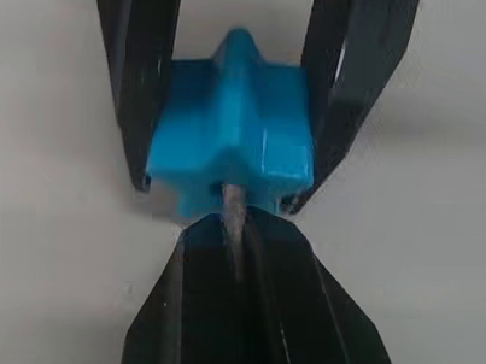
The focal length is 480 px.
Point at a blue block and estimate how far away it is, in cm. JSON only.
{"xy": [230, 141], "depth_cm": 8.8}
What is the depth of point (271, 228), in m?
0.083
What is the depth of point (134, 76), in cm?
9.1
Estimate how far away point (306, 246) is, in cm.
7.8
